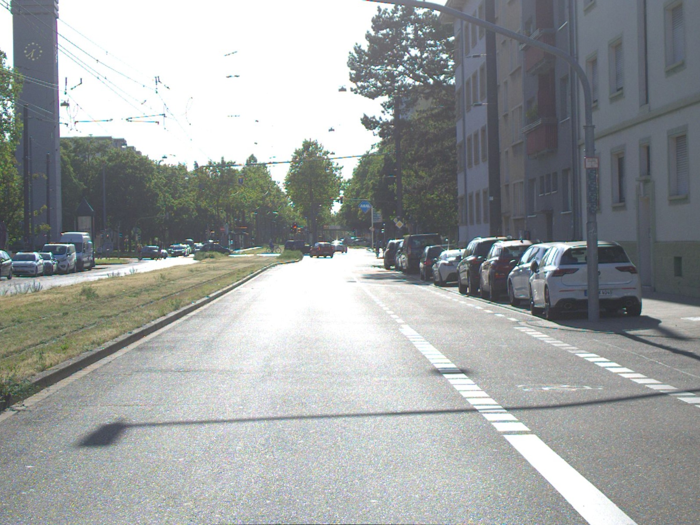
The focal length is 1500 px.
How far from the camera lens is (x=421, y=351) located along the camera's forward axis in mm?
20565

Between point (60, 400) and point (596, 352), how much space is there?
27.0 ft

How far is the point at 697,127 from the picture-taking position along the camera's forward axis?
35.3 m

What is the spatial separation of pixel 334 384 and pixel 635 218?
28.0 m

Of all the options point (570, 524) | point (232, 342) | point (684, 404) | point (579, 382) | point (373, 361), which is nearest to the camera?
point (570, 524)

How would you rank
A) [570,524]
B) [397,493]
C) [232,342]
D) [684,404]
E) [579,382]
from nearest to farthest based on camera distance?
1. [570,524]
2. [397,493]
3. [684,404]
4. [579,382]
5. [232,342]

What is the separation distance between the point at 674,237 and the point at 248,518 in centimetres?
3088

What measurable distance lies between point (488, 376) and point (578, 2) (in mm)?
37064

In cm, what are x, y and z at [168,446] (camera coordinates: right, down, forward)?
(-137, 138, 1128)

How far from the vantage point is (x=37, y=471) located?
10.00 metres

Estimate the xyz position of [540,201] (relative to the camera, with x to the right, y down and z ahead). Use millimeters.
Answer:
(7757, -2484, 61246)

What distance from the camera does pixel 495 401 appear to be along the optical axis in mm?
14272

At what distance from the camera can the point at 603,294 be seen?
27.1m

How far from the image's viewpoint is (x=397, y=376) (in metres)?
17.0

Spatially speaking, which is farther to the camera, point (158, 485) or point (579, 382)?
point (579, 382)

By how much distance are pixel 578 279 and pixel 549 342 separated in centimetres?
570

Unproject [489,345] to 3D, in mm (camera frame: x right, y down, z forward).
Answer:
(1985, 1175, 21324)

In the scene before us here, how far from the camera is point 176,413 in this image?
1339 cm

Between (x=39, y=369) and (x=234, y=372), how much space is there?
235 cm

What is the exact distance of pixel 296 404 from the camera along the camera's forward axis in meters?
14.1

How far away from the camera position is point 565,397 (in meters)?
14.6

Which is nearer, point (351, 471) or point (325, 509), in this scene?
point (325, 509)

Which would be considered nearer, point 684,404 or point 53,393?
point 684,404
